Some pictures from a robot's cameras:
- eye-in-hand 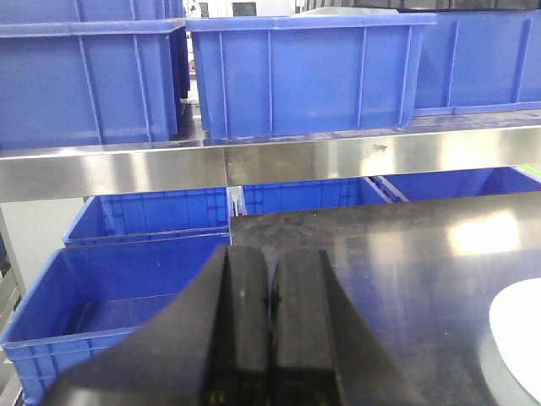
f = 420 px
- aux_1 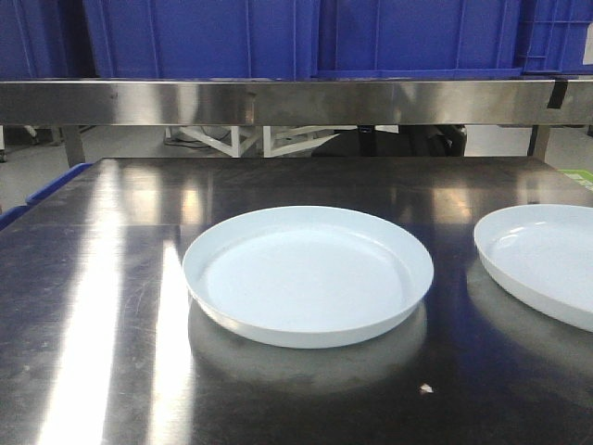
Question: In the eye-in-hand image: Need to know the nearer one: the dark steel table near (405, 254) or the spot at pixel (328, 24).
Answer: dark steel table near (405, 254)

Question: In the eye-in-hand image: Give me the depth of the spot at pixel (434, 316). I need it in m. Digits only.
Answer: 0.390

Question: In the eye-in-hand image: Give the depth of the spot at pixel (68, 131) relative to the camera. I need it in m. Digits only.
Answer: 0.565

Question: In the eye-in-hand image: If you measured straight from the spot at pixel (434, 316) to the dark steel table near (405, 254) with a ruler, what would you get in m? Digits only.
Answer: 0.112

